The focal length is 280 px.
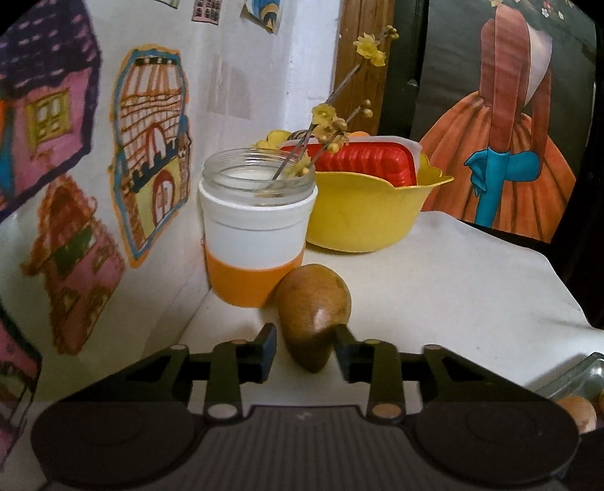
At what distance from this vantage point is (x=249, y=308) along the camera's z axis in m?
0.216

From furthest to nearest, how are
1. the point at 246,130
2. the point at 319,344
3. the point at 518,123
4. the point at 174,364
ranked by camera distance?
the point at 518,123, the point at 246,130, the point at 319,344, the point at 174,364

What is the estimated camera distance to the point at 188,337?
0.601 ft

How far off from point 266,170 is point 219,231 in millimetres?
55

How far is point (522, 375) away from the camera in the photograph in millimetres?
175

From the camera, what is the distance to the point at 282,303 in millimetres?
175

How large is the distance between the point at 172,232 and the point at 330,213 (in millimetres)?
137

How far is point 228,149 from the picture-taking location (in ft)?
0.713

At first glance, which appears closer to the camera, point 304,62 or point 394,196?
point 394,196

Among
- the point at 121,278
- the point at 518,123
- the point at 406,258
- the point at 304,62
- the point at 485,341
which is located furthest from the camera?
the point at 518,123

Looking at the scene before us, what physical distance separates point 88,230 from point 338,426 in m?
0.101

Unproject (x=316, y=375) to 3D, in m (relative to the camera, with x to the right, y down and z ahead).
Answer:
(0.008, 0.074, 0.175)

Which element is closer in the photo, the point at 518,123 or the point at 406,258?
the point at 406,258

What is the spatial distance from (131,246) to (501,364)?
0.278 m

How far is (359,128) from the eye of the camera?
0.385 meters

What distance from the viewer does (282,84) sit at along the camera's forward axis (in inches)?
13.18

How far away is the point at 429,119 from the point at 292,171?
20.81 inches

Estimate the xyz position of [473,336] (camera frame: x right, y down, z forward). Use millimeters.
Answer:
(152, 66, 213)

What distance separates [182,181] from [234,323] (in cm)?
10.8

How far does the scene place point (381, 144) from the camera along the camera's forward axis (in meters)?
0.245

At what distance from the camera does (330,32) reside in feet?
1.012

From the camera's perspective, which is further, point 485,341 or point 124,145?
point 485,341

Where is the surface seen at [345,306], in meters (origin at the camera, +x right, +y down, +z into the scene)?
(0.025, 0.027, 0.168)
